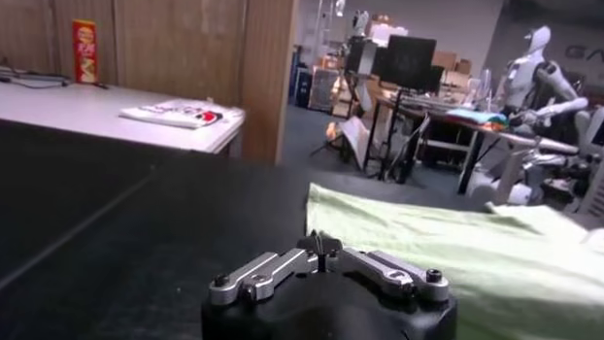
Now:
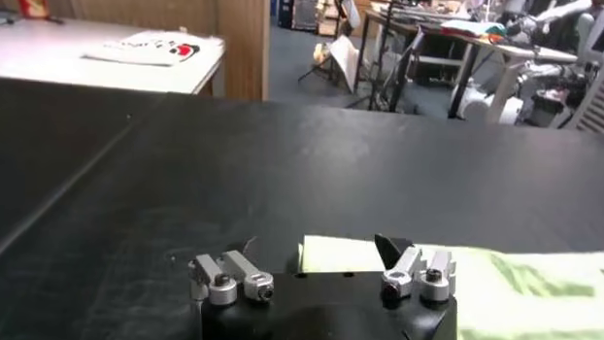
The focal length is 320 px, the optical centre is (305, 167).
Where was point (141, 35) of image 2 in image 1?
[172, 101]
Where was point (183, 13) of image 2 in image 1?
[211, 89]
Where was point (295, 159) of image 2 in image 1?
[301, 215]
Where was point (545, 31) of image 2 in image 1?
[546, 125]
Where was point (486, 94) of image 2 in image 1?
[493, 179]
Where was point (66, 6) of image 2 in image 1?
[113, 76]
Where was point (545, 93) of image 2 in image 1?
[552, 182]
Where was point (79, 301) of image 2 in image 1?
[88, 318]
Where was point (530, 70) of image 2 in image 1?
[534, 158]
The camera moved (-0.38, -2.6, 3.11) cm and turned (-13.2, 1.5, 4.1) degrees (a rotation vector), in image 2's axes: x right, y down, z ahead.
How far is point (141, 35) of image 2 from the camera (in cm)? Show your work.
Match in image 1: (172, 101)
Lens distortion: small
Without the rotation = (172, 101) rotated by (13.2, -1.5, -4.1) degrees = (144, 29)
Shift in y = 29 - 35 = -6 px, too small to triangulate
Depth ~ 89.1 cm
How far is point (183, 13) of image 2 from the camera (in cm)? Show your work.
Match in image 1: (211, 89)
Lens distortion: small
Without the rotation = (211, 89) rotated by (13.2, -1.5, -4.1) degrees = (184, 12)
Shift in x = 184 - 183 = 1 px, too small to triangulate
Depth ~ 124.4 cm
